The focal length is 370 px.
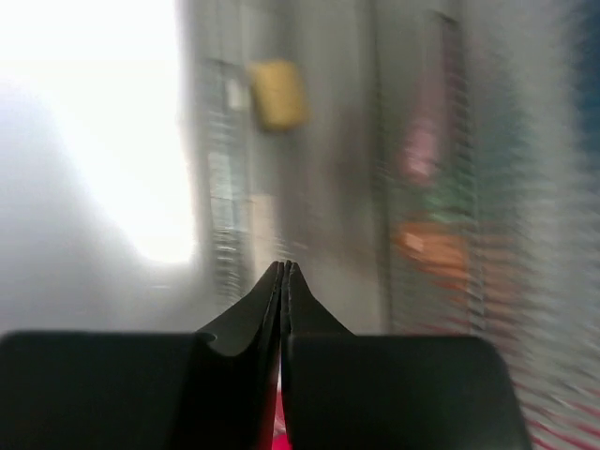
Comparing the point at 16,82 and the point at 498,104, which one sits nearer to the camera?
the point at 498,104

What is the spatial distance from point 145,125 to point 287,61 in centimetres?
9.0

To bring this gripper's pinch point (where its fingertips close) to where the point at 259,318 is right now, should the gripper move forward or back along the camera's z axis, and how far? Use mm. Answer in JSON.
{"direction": "back", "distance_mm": 60}

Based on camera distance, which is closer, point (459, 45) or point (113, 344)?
point (113, 344)

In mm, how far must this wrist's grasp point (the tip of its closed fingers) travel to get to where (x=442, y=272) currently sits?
66

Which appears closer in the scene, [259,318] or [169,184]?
[259,318]

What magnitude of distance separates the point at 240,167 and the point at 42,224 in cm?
9.7

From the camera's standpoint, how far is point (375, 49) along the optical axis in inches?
6.88

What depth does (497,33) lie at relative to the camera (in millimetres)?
119

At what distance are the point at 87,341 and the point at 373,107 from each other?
173mm

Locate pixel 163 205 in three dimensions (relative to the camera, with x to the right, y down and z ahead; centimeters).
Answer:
(-6.9, -1.3, 18.5)

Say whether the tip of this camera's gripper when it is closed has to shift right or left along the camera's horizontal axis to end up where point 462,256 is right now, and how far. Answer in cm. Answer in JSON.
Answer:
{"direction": "right", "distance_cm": 7.0}

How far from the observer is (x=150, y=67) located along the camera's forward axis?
0.603 feet

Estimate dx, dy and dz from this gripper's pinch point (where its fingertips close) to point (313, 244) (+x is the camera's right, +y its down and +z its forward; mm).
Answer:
(14, -8, 70)

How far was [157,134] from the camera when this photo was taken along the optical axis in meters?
0.185

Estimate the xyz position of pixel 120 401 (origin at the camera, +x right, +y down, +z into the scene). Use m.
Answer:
(-0.015, 0.014, 0.030)

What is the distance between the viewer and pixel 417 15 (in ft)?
0.486

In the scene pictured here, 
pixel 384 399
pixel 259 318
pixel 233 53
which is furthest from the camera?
pixel 233 53

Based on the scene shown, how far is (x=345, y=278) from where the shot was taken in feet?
0.733

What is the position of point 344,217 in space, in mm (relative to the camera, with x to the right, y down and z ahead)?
(26, -7, 219)

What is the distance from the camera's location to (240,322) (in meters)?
0.087

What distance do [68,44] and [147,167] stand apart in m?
0.065

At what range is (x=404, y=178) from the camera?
16.7 centimetres

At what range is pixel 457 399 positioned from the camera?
0.030 metres

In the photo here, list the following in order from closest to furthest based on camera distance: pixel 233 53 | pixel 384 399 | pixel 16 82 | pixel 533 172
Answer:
pixel 384 399 → pixel 533 172 → pixel 16 82 → pixel 233 53

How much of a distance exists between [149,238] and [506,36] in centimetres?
16.9

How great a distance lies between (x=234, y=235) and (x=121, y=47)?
10.9cm
